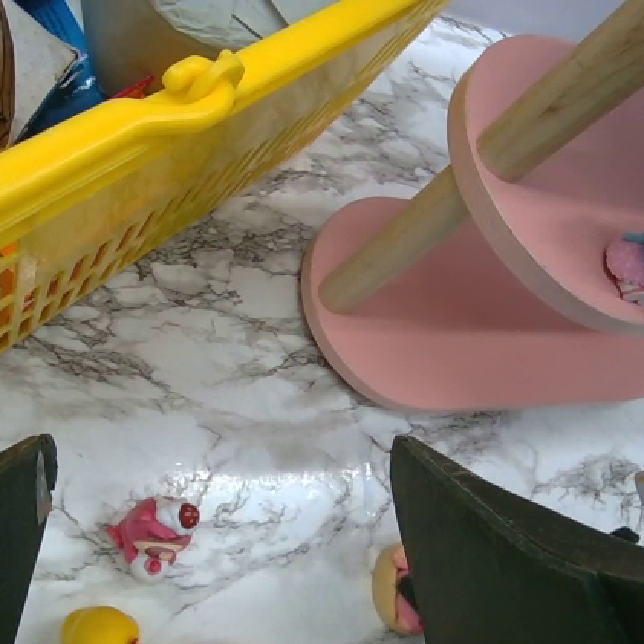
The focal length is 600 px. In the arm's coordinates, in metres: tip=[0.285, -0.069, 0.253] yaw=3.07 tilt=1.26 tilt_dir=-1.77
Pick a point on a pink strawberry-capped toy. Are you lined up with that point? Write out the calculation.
Pink strawberry-capped toy: pixel (155, 531)
Going straight down, the gripper lands at: (91, 538)
Error right in the image ≈ 0.027 m
Error up in the image ≈ -0.001 m
Image right, in the arm's axes = (cos(yaw), sin(yaw)) = (cos(3.07), sin(3.07)) = (-0.997, 0.072)
Image up, in the arm's axes = (-sin(yaw), cos(yaw)) = (-0.072, -0.997)
Move = error right × image right + error up × image up = 0.027 × (-0.997, 0.072) + (-0.001) × (-0.072, -0.997) = (-0.027, 0.003) m
Target = tip + move = (0.285, -0.069) + (-0.027, 0.003) = (0.258, -0.066) m
Distance to move = √((-0.027)² + 0.003²) = 0.027 m
Lined up (within 0.02 m)? 0.027 ≥ 0.02, so no
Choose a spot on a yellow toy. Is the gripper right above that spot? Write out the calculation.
Yellow toy: pixel (100, 635)
Going straight down, the gripper lands at: (91, 538)
Error right in the image ≈ 0.002 m
Error up in the image ≈ -0.052 m
Image right, in the arm's axes = (cos(yaw), sin(yaw)) = (cos(3.07), sin(3.07)) = (-0.997, 0.072)
Image up, in the arm's axes = (-sin(yaw), cos(yaw)) = (-0.072, -0.997)
Move = error right × image right + error up × image up = 0.002 × (-0.997, 0.072) + (-0.052) × (-0.072, -0.997) = (0.002, 0.052) m
Target = tip + move = (0.285, -0.069) + (0.002, 0.052) = (0.287, -0.017) m
Distance to move = √(0.002² + 0.052²) = 0.052 m
Lined up (within 0.02 m)? 0.052 ≥ 0.02, so no
